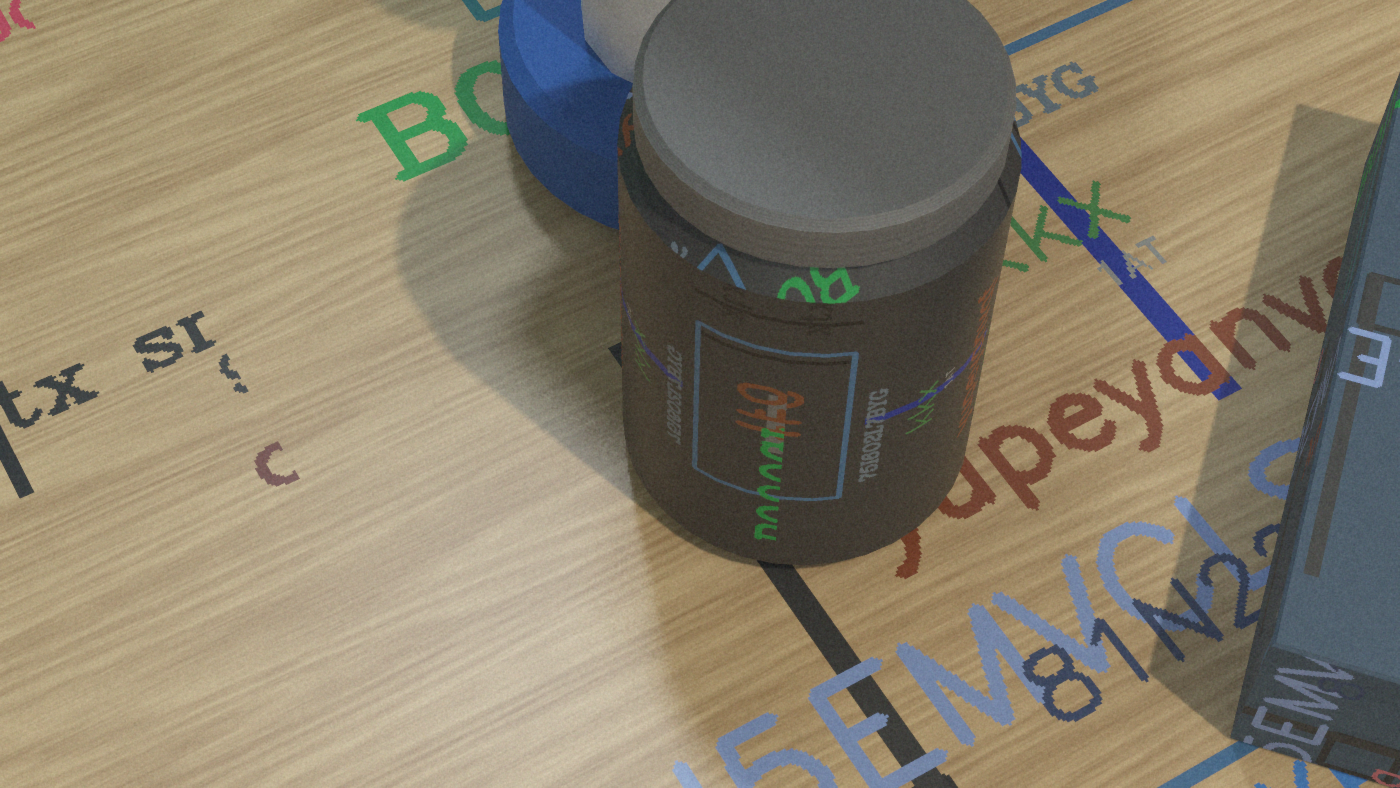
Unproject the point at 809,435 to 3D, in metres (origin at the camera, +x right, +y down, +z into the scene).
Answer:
(0.024, 0.009, 0.500)

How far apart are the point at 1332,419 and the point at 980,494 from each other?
0.09 metres

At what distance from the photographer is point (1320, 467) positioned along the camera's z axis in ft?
1.70

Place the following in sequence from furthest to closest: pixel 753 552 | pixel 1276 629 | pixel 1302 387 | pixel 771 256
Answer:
pixel 1302 387, pixel 753 552, pixel 1276 629, pixel 771 256

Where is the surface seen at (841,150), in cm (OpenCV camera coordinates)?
(2.8, -4.8, 45.9)

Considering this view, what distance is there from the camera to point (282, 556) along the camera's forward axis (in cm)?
55.1

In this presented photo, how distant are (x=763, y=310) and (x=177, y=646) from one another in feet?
0.55

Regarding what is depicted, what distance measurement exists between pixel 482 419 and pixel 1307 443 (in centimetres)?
19.9

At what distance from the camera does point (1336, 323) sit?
565mm

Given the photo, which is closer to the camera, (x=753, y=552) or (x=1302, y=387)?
(x=753, y=552)

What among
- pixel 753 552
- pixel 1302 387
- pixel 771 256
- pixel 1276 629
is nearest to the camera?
pixel 771 256

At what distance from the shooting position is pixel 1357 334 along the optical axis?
53.8 centimetres

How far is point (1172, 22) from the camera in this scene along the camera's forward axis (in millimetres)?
656

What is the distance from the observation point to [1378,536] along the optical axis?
1.662 ft

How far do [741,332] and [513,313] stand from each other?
0.13 metres

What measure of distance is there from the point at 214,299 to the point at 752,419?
0.17m

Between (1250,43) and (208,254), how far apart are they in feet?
0.96

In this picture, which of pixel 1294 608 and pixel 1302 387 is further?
pixel 1302 387

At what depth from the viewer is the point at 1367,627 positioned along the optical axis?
49.3 cm

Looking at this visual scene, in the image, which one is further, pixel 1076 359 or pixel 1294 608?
pixel 1076 359

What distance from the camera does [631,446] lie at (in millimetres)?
555

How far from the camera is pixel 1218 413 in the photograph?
0.58m

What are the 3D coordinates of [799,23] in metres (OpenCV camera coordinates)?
(0.020, -0.076, 0.478)
